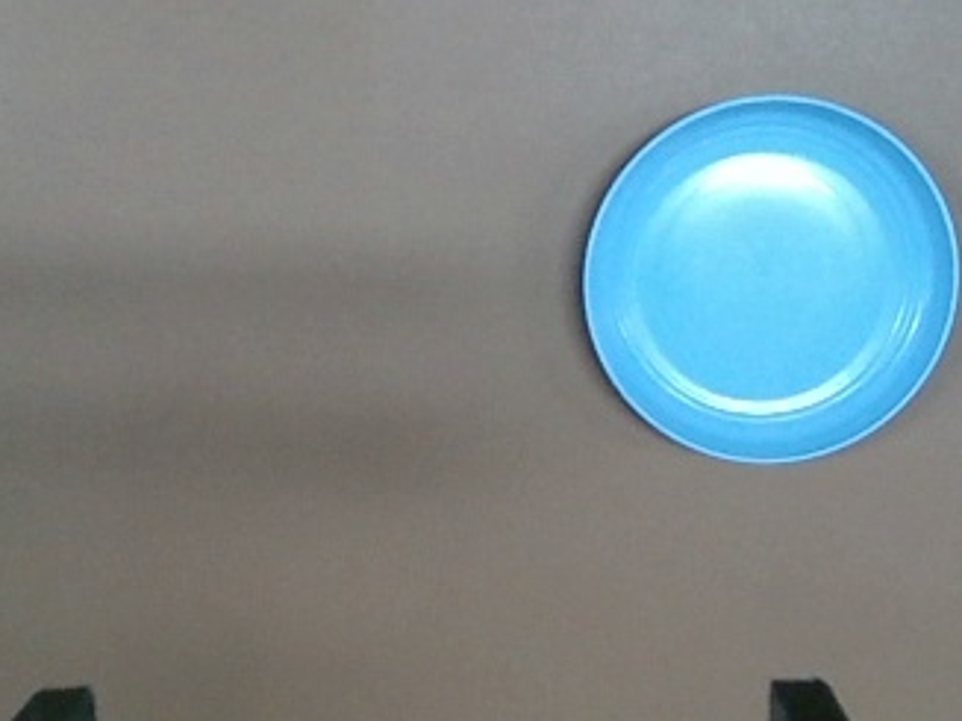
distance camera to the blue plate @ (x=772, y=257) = 61.3 centimeters
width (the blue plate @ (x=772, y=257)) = 19.6 centimeters
